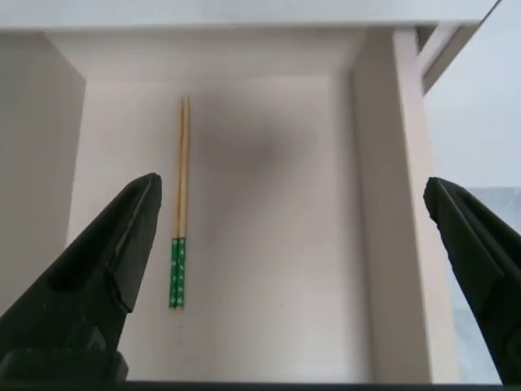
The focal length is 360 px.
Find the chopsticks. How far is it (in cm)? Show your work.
Pixel: (181, 206)
Edges: (176, 307), (184, 98)
Span in pixels = sqrt((184 - 176)^2 + (307 - 98)^2) = 209 px
Actual span: about 23.3 cm
Distance from the camera = focal length * actual span / span in pixels = 360 * 23.3 / 209 = 40.1 cm
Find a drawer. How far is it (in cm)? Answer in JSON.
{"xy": [391, 217], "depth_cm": 30.2}
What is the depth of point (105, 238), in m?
0.099
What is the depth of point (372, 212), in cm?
34.5
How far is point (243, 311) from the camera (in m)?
0.375
